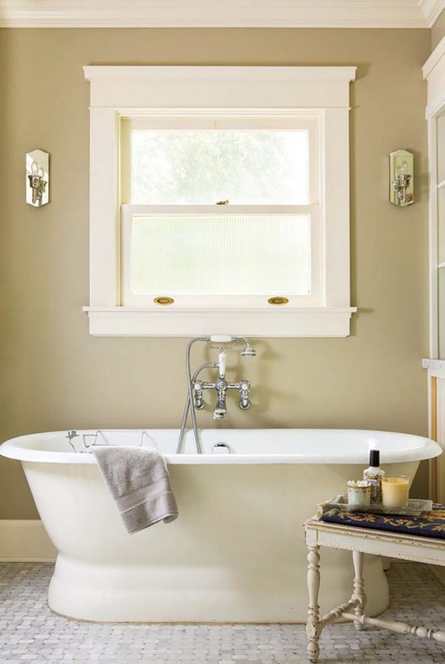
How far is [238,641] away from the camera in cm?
227

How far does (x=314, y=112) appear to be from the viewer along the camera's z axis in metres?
3.13

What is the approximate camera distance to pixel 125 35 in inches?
122

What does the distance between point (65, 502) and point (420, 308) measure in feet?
6.04

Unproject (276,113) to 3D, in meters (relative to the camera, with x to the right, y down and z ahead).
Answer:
(0.26, -1.05, 3.14)

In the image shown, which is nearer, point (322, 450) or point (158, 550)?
point (158, 550)

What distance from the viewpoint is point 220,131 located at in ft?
10.5

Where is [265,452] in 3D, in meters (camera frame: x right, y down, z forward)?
(0.19, 0.54, 2.92)

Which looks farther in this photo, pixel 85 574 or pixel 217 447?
pixel 217 447

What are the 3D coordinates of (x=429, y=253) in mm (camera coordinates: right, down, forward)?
(985, -372, 3094)

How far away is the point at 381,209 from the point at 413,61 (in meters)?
0.73

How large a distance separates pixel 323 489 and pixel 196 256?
135 centimetres

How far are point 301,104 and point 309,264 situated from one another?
29.9 inches

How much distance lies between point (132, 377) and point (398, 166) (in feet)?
5.29

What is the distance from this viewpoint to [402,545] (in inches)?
75.5

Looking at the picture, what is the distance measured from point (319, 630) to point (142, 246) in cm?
190

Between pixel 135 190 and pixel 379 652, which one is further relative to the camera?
pixel 135 190

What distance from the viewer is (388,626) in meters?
2.11

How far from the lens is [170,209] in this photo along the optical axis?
318cm

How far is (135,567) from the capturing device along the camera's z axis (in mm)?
2424

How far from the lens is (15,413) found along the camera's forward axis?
123 inches
